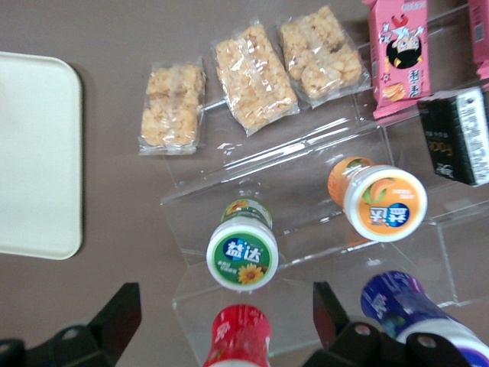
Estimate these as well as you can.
Which way should I push the orange-lidded bottle @ column 383, row 200 to get it farther from the red-lidded bottle @ column 237, row 335: right or left, from the camera's view?
[A] left [B] right
Answer: [B] right
Turn this picture through a half turn: is the orange-lidded bottle @ column 383, row 200 then on the right or left of it?
[A] right [B] left
Answer: [B] left
If this photo were mirrored horizontally, which would appear on the left, the blue-lidded bottle @ column 403, row 304 or the red-lidded bottle @ column 237, row 335?
[A] the blue-lidded bottle [B] the red-lidded bottle
Answer: [A] the blue-lidded bottle
Suppose the blue-lidded bottle @ column 403, row 304 was the goal and the gripper had been traveling to the left as the camera sees it. Has it stopped short or overshot?
[A] overshot [B] stopped short
Answer: [A] overshot
